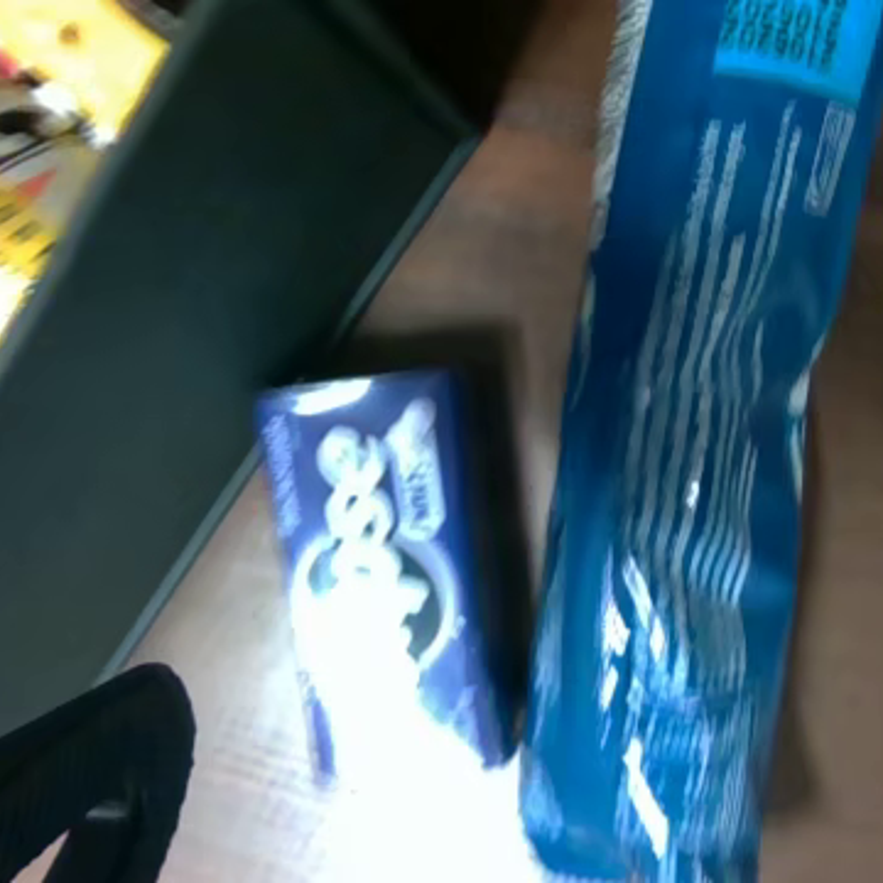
(1) Which way, left or right, should the blue packet located at (749, 82) be dragged across the image to reach the purple snack bar located at (361, 437)?
Solution: left
(2) If you start at the blue packet located at (749, 82) and move toward the purple snack bar located at (361, 437) in the picture, do you go down or up?
Solution: down
